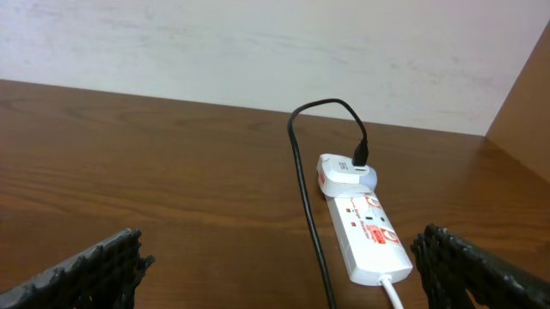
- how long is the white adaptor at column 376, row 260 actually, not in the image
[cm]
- Probably 15.6 centimeters.
